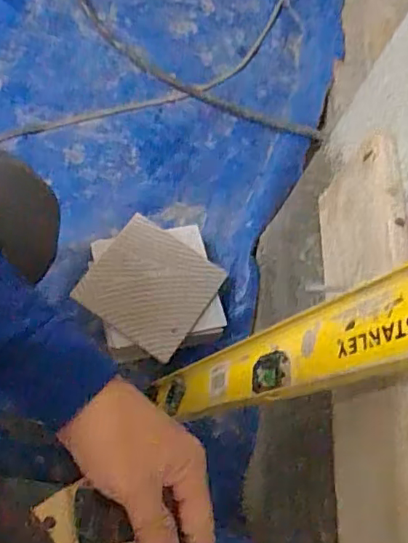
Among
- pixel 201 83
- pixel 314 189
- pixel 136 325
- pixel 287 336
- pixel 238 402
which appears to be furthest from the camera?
pixel 201 83

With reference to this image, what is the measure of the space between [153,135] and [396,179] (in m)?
0.52

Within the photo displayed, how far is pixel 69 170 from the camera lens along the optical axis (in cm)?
80.8

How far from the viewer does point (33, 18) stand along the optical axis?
90.6 cm

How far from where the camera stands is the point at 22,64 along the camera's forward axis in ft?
2.87

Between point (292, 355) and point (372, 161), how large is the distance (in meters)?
0.16

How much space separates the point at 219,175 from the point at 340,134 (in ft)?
1.09

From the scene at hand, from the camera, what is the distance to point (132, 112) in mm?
869

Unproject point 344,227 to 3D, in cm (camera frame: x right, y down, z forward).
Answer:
(11.4, -3.6, 46.7)

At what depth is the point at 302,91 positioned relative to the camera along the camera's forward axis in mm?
957

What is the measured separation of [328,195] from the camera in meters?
0.50

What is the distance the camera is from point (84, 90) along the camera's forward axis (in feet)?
2.91

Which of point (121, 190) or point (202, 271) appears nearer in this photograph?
point (202, 271)

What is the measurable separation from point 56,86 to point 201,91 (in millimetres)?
239

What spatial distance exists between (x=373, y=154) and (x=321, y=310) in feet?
0.45

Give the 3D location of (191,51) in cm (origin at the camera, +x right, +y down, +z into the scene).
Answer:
(-2.5, -37.6, 94.6)

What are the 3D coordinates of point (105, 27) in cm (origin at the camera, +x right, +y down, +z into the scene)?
(-17.3, -41.8, 93.3)

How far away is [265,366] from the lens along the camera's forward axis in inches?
17.10

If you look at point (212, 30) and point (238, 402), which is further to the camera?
point (212, 30)

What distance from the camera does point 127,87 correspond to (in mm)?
897

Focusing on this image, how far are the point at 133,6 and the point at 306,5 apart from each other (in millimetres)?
305

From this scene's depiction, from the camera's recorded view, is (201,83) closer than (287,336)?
No

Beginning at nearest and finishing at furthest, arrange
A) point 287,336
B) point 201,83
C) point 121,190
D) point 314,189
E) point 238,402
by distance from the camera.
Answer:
point 287,336 → point 238,402 → point 314,189 → point 121,190 → point 201,83
